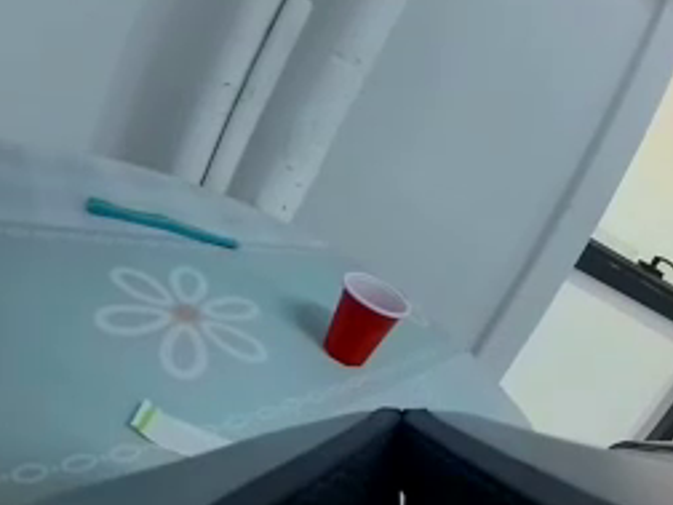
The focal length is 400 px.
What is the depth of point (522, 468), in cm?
7.2
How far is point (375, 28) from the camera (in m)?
0.647
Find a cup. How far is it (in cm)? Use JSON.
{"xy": [367, 311], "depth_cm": 37.7}
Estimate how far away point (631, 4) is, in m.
0.809
